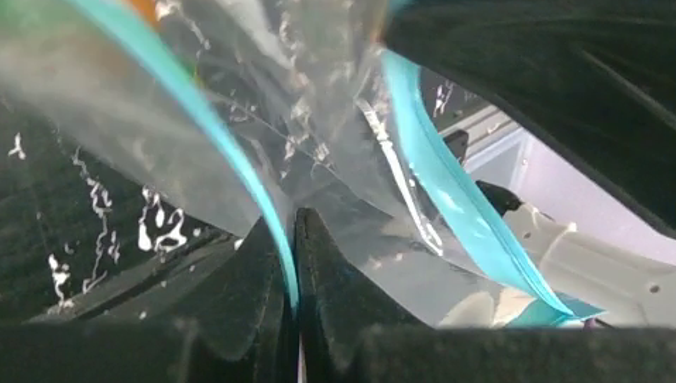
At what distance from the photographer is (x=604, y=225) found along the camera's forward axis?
0.869 meters

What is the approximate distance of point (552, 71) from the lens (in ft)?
0.407

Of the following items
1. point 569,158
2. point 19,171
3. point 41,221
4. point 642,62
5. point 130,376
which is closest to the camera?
point 130,376

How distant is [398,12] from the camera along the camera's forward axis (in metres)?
0.124

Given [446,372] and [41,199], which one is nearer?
[446,372]

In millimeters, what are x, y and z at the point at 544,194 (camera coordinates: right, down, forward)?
(301, 2, 918)

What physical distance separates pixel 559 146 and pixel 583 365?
0.353 ft

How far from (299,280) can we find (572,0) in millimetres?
68

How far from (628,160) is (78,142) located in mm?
322

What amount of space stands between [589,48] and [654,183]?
0.037 metres

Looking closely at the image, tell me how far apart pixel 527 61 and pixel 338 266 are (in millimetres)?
58

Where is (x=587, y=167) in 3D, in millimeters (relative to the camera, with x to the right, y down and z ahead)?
(53, -5, 134)

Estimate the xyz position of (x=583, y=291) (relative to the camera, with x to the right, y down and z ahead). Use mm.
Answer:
(179, 73, 465)

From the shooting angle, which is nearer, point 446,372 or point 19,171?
point 446,372

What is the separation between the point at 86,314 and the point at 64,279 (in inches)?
1.68

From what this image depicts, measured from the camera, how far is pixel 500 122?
78.3 cm

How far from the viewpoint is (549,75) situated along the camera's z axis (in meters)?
0.125

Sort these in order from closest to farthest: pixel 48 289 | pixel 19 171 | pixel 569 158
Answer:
pixel 569 158
pixel 19 171
pixel 48 289

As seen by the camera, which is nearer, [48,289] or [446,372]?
[446,372]

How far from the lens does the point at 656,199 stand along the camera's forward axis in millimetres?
134

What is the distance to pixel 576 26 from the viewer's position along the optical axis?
11.2 cm

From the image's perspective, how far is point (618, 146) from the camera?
0.440 feet

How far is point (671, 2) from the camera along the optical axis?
0.099 metres
